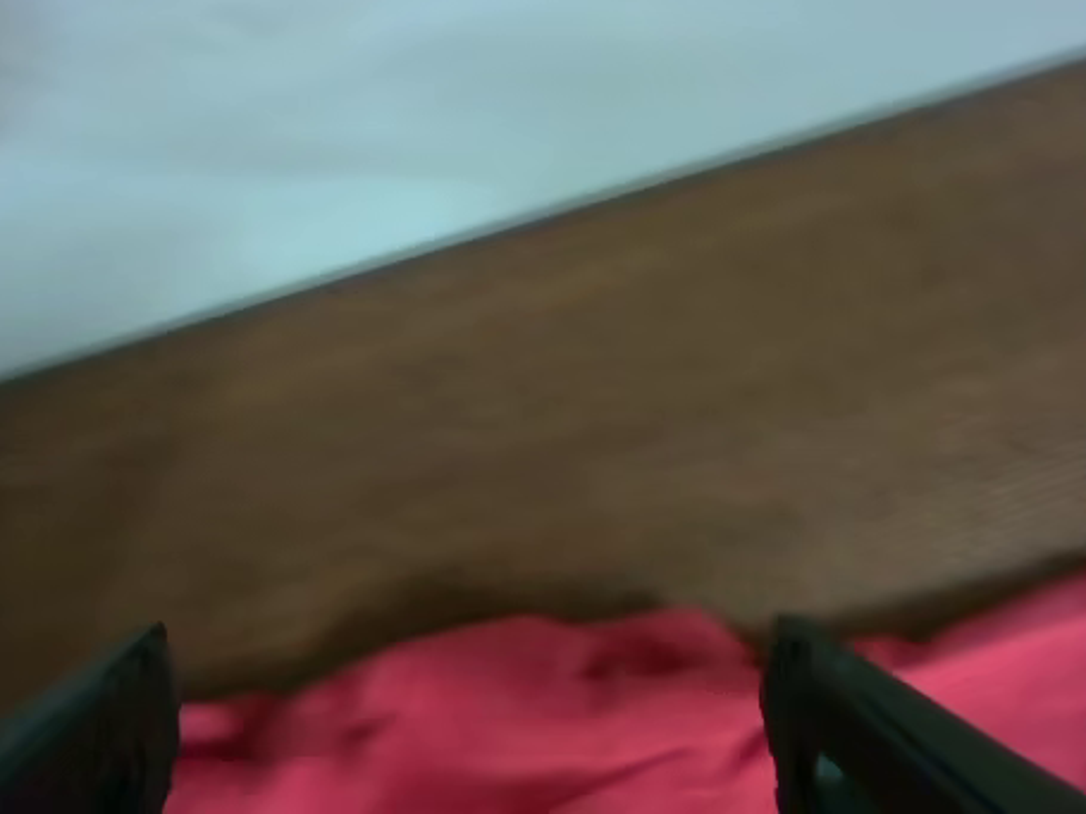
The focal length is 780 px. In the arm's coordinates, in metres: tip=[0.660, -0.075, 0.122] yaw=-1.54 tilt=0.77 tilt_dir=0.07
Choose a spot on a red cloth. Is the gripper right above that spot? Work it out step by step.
Red cloth: pixel (523, 714)
Spot straight below the gripper: (487, 648)
Error right in the picture ≈ 0.010 m
Error up in the picture ≈ -0.016 m
Picture right, in the arm's axes = (cos(yaw), sin(yaw)) = (cos(-1.54), sin(-1.54)) = (0.031, -1.000)
Picture up, in the arm's axes = (-sin(yaw), cos(yaw)) = (1.000, 0.031)
Move = error right * picture right + error up * picture up = 0.010 * (0.031, -1.000) + (-0.016) * (1.000, 0.031) = (-0.016, -0.010) m
Target = tip + move = (0.660, -0.075) + (-0.016, -0.010) = (0.644, -0.085) m
Length of the move = sqrt((-0.016)^2 + (-0.010)^2) = 0.019 m
Lined up (within 0.02 m)? 0.019 < 0.02, so yes
